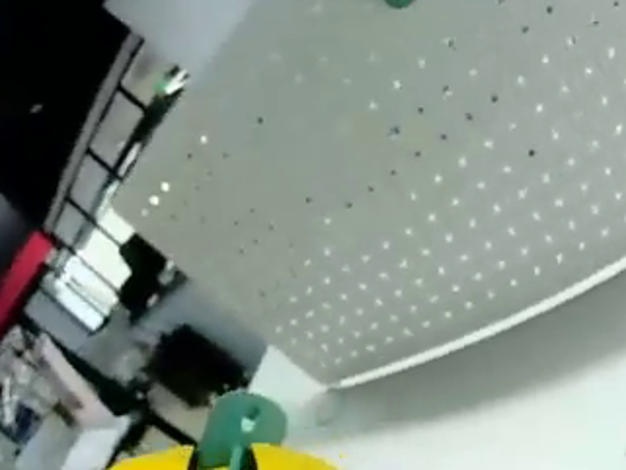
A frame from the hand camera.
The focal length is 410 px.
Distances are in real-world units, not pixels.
The vector from the spot at pixel (268,293) to the spot at pixel (465,262) has a length of 0.214m.
The vector from the spot at pixel (348,311) to the spot at pixel (223,289) has a length of 0.147m.
The vector from the spot at pixel (568,250) to the spot at pixel (541,443) has a length of 0.163m.
